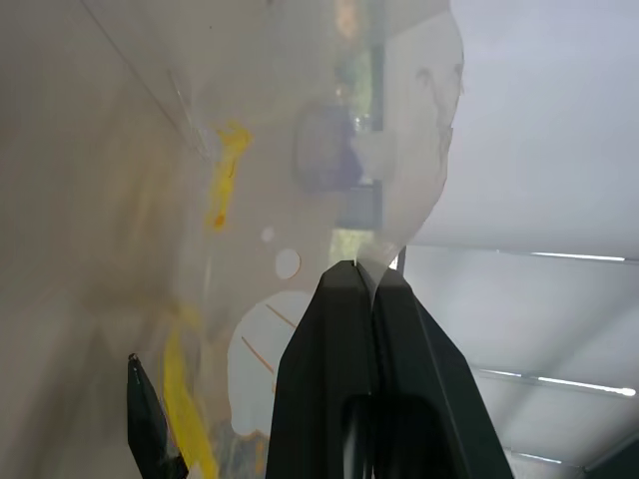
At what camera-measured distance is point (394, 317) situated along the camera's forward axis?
0.07m

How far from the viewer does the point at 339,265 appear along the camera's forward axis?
87mm

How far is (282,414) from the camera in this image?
0.06 metres

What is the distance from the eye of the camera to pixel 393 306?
0.07 meters

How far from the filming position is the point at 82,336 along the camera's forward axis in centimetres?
16.7

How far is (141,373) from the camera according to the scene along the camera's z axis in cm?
19.5

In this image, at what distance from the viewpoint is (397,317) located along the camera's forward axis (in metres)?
0.07

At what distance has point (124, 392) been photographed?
194 millimetres
